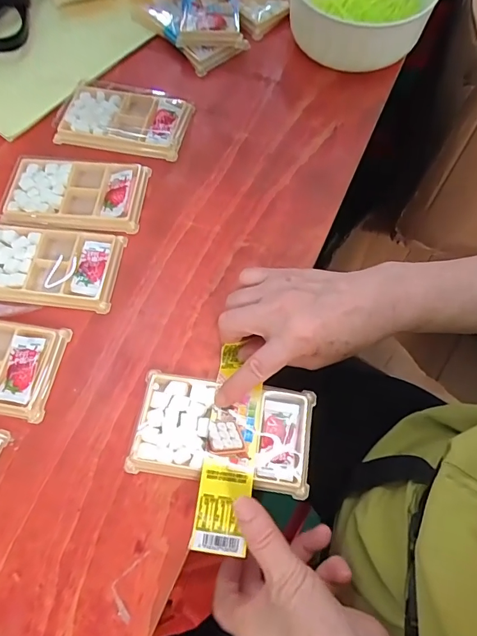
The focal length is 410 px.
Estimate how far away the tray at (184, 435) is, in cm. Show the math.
Opposite edges: (138, 420), (309, 447)
Real span ≈ 13.5 cm
Span in pixels = √((309 - 138)² + (447 - 420)²) = 173 px
Depth = focal length × real span / span in pixels = 410 × 13.5 / 173 = 32.0 cm
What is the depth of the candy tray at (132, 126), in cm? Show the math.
Opposite edges: (58, 111), (185, 131)
Real span ≈ 14.0 cm
Span in pixels = √((185 - 58)² + (131 - 111)²) = 129 px
Depth = focal length × real span / span in pixels = 410 × 14.0 / 129 = 44.5 cm
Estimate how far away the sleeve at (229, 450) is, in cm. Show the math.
Opposite edges: (240, 343), (216, 554)
Real span ≈ 16.2 cm
Span in pixels = √((240 - 216)² + (554 - 343)²) = 212 px
Depth = focal length × real span / span in pixels = 410 × 16.2 / 212 = 31.3 cm
